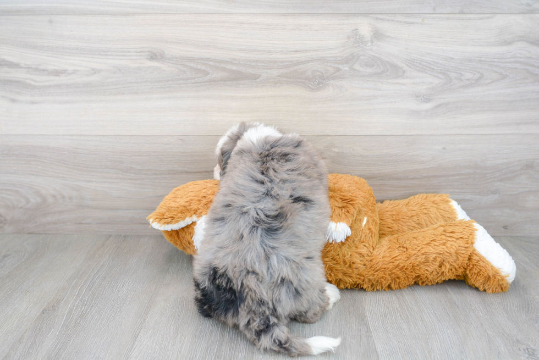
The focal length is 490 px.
**Determine the physical width of the gray and white puppy at (267, 239). In inches, please. Format: JSON**
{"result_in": 5.7}

**The brown plush toy at (370, 237) length in inches? Format: JSON**
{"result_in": 18.8}

**Need depth of the brown plush toy at (370, 237) from the camera. In inches, please. Format: JSON**
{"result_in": 26.3}

